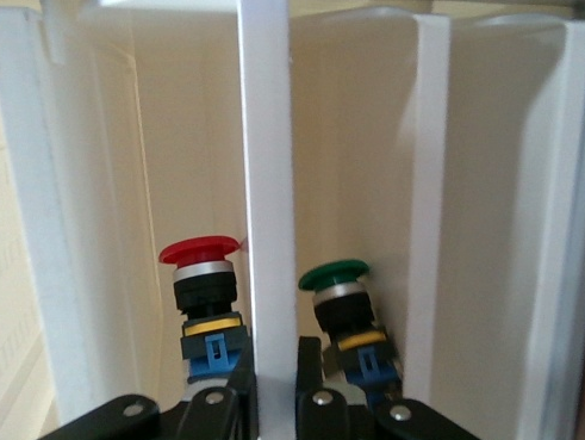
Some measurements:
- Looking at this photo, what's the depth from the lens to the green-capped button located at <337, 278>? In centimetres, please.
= 23.3
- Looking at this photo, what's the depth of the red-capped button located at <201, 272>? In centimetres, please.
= 20.9
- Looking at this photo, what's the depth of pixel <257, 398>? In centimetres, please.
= 13.7
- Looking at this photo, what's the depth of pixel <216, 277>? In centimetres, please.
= 20.9
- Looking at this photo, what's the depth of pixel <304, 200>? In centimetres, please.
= 33.0
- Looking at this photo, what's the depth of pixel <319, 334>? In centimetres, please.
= 25.7
